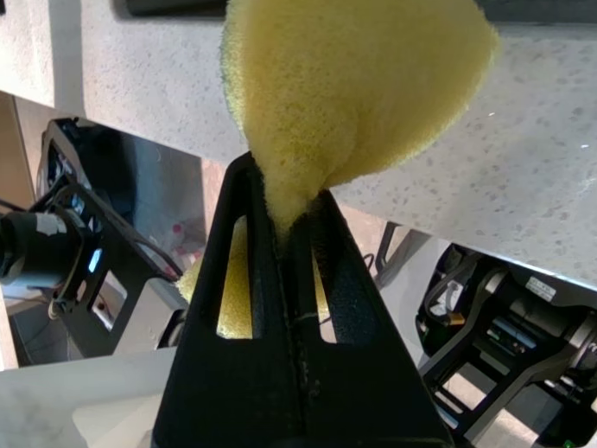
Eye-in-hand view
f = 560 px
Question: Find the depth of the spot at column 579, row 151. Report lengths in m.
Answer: 0.233m

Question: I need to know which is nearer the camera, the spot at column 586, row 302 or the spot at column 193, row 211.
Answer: The spot at column 586, row 302

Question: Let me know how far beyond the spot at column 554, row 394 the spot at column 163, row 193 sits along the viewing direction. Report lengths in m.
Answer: 1.035m

